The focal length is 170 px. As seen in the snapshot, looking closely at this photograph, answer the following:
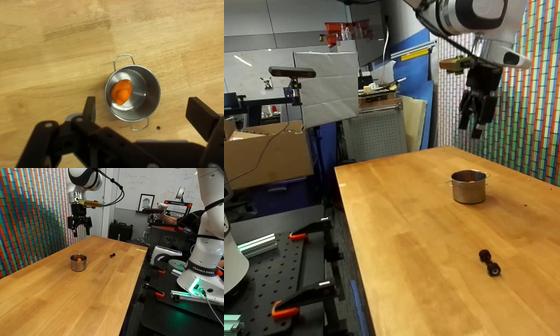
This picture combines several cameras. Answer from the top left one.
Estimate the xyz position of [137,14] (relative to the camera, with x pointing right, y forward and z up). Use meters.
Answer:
(0.051, 0.342, 0.138)

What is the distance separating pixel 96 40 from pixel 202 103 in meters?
0.244

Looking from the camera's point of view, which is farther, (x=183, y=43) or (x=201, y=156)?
(x=183, y=43)

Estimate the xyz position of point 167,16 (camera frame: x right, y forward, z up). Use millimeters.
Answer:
(112, 348, 137)

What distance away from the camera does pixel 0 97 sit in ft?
1.074

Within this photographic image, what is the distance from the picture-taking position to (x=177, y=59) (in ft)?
1.172

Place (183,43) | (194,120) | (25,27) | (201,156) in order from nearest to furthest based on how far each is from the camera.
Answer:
1. (201,156)
2. (194,120)
3. (25,27)
4. (183,43)

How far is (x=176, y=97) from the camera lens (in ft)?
1.194

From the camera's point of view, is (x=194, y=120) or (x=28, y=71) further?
(x=28, y=71)

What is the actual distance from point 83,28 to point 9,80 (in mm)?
173

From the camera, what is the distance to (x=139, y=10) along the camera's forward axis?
341 millimetres

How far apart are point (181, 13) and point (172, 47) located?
70mm

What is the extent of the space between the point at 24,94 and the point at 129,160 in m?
0.315

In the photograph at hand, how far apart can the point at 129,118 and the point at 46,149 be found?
0.782ft

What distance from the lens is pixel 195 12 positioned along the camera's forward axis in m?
0.353

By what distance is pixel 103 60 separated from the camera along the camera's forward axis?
0.342 m

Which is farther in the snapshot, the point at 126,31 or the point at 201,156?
the point at 126,31

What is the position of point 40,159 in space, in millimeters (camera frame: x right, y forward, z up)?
(-34, 80, -36)

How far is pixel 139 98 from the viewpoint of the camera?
34.5 centimetres

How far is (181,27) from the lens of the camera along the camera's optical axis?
0.353 meters

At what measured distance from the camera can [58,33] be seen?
329 millimetres

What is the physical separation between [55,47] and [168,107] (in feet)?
0.854

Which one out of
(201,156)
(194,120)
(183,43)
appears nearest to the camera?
(201,156)
